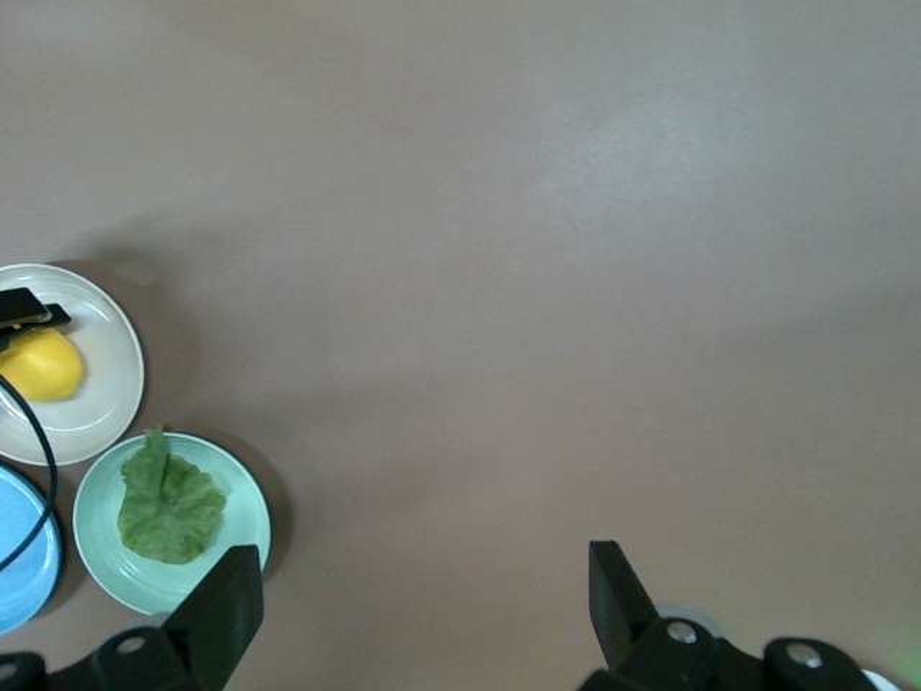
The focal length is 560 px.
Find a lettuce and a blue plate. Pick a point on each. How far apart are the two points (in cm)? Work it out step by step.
Lettuce: pixel (170, 514), depth ~ 56.2 cm
Blue plate: pixel (26, 582), depth ~ 57.5 cm
Offset in the image plane ~ 17.3 cm
Depth offset = 57.5 - 56.2 = 1.3 cm
Straight-line distance = sqrt(offset in the image plane**2 + depth offset**2) = sqrt(17.3**2 + 1.3**2) = 17.3 cm
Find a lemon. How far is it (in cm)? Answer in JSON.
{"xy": [43, 366], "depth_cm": 50.8}
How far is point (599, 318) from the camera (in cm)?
54.4
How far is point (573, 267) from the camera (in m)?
0.538
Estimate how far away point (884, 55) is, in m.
0.509
